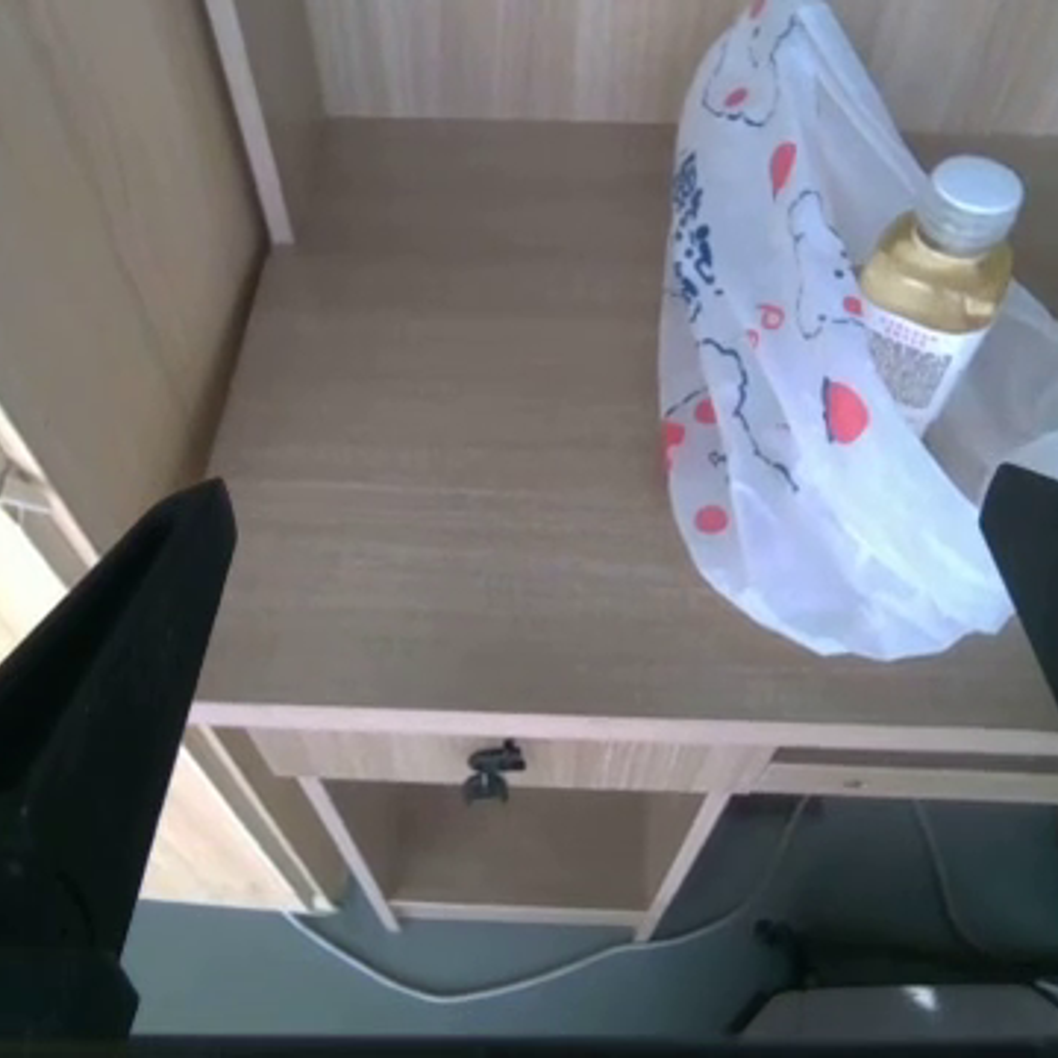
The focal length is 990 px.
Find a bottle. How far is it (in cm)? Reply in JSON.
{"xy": [936, 277], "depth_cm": 43.2}
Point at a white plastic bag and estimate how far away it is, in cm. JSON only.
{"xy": [824, 504], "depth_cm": 45.3}
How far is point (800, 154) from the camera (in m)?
0.47
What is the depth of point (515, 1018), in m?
1.05
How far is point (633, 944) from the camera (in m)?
1.09
